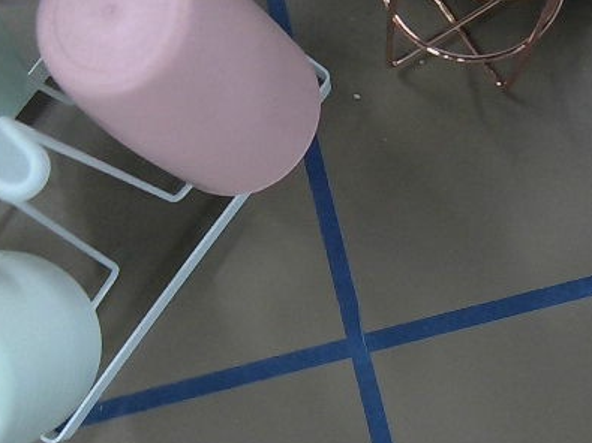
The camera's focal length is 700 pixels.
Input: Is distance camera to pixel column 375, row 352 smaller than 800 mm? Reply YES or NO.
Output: YES
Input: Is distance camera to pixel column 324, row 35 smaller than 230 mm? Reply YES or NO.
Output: NO
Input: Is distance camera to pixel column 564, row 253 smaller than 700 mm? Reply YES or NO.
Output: YES
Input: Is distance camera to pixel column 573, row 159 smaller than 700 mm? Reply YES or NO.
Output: YES
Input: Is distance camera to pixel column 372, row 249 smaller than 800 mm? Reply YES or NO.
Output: YES
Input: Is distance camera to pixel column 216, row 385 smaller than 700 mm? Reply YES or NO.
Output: YES
